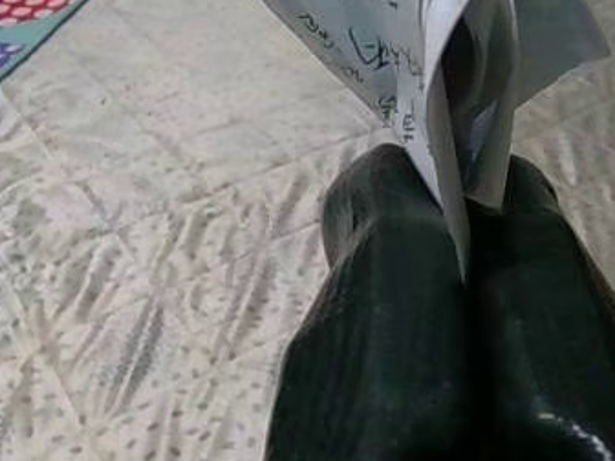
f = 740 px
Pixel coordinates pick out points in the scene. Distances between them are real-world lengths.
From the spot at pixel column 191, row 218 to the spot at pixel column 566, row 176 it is 0.365 m.
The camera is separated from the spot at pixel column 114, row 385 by 0.557 m.
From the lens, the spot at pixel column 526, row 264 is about 0.066 m away.
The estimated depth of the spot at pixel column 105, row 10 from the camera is 1.018 m.
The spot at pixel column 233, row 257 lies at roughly 0.648 m from the camera.
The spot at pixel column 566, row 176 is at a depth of 0.713 m.
